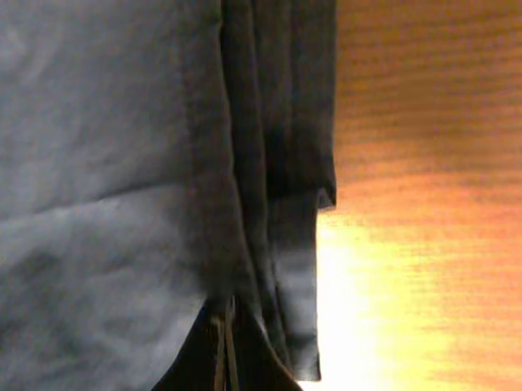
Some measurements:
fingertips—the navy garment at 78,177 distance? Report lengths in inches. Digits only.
2.4
